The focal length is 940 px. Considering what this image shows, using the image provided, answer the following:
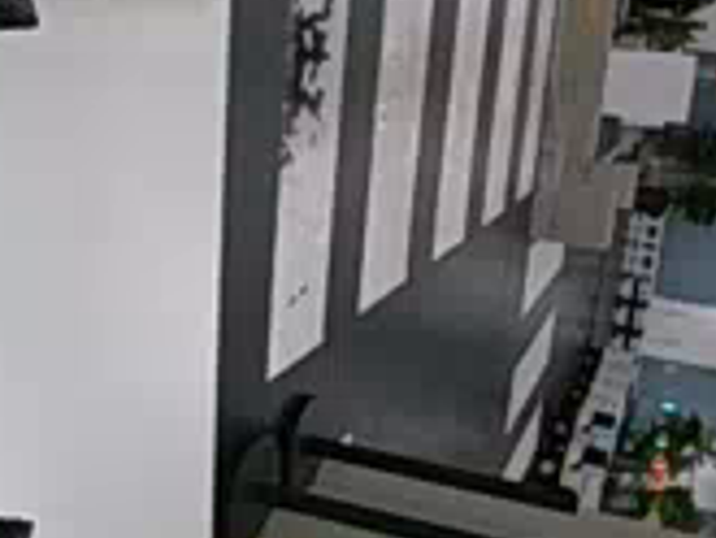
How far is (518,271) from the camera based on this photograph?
257.48 inches

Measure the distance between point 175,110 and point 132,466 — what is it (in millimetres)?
230

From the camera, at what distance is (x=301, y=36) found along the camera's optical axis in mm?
2542

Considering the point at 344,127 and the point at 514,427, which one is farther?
the point at 514,427

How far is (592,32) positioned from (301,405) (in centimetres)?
498.5

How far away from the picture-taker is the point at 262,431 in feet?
8.982

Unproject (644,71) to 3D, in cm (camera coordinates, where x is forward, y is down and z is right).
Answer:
(834.6, -175.9, 254.9)

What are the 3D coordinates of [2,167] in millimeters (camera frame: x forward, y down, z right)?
(453, -49, -171)

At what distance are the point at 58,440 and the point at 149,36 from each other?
0.780 ft

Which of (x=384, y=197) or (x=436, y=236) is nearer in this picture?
(x=384, y=197)

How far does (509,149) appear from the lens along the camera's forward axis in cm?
546.5

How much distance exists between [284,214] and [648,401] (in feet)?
42.221

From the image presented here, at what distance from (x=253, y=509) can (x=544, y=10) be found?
4122 millimetres

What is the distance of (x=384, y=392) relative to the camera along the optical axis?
12.691ft

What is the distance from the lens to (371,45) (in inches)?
119.96

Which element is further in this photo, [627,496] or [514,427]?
[627,496]

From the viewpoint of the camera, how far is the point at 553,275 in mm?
8178

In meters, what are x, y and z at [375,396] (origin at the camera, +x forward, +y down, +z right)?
(3.743, 0.510, 0.070)

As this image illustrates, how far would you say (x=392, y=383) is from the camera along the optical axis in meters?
3.985

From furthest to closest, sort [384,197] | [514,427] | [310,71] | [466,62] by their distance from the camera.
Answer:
[514,427], [466,62], [384,197], [310,71]

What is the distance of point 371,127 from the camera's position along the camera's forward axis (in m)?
3.178

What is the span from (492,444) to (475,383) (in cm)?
127.8

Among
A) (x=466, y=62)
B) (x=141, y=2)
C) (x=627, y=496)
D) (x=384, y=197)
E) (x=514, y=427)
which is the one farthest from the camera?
(x=627, y=496)
